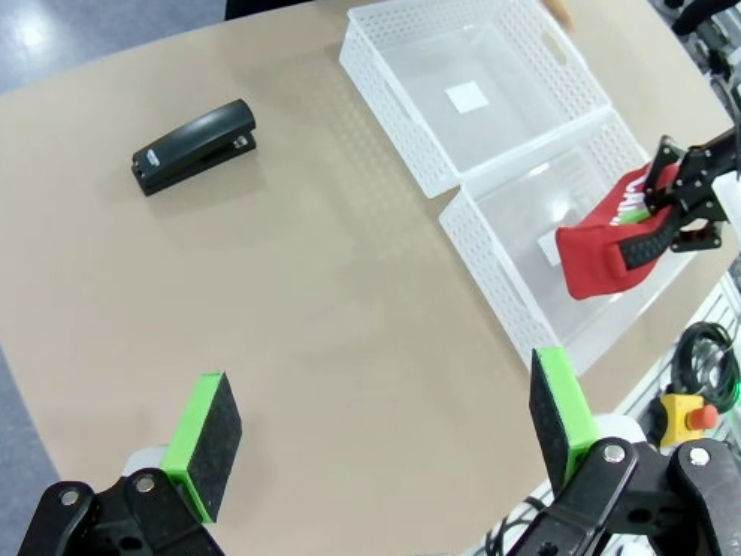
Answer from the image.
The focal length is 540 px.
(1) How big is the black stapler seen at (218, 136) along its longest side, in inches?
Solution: 4.6 inches
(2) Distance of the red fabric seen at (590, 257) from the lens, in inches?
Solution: 18.1 inches
